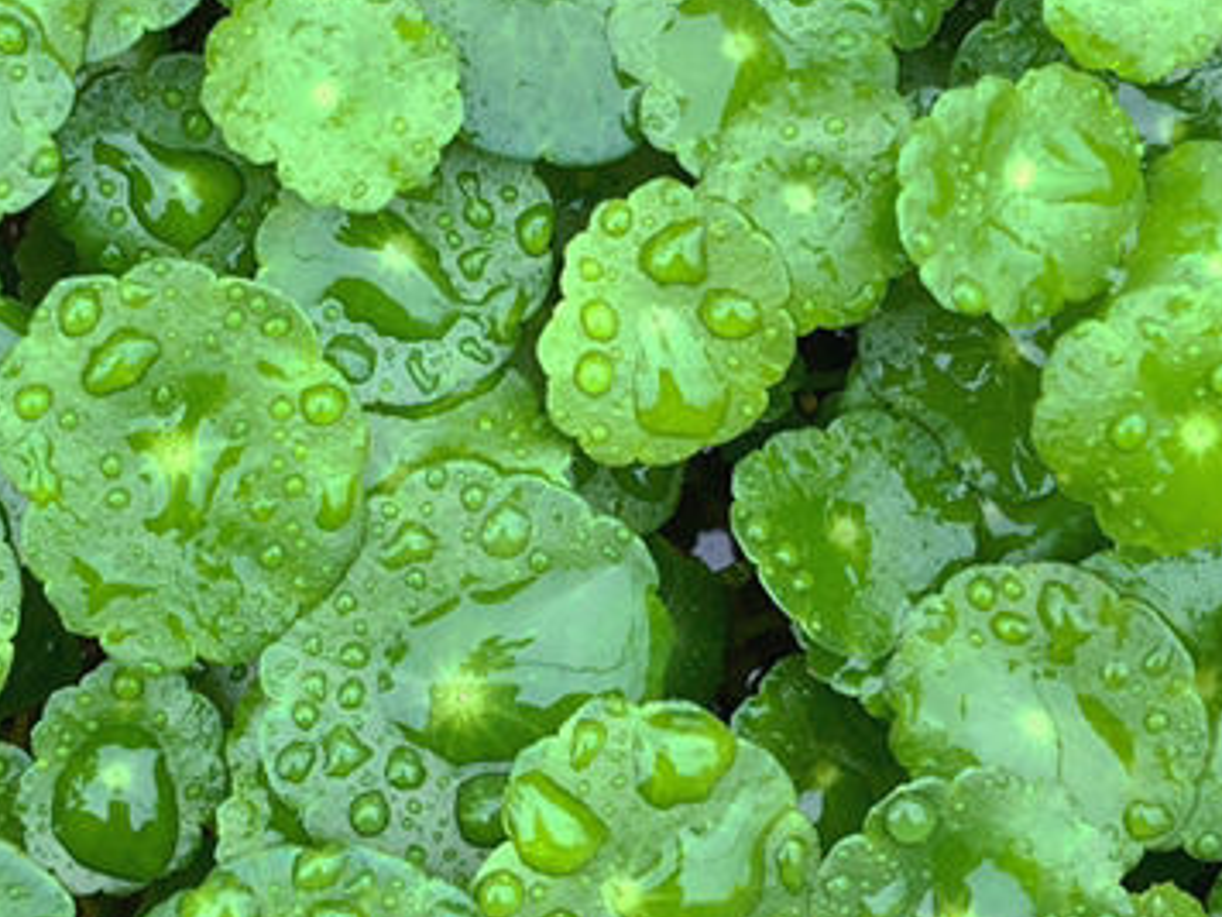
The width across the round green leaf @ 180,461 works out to 43 millimetres.
